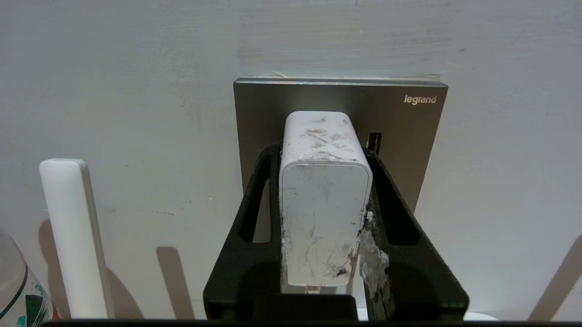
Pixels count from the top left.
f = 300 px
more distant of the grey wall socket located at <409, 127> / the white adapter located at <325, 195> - the grey wall socket
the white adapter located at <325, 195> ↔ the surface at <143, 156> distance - 9.8 cm
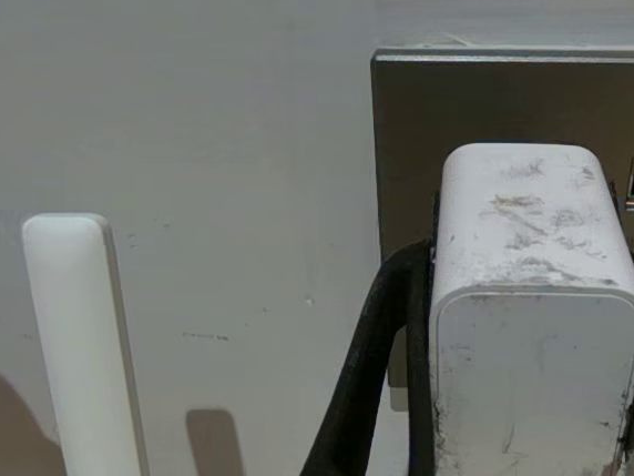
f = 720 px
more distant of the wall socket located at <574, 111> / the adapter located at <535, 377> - the wall socket
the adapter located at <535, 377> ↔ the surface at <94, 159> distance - 12.0 cm
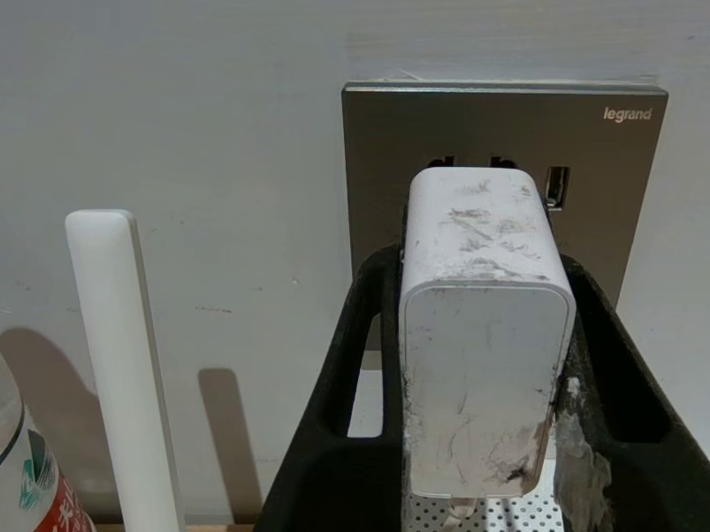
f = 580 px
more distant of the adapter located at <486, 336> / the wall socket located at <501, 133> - the wall socket
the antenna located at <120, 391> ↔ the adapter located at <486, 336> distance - 8.7 cm
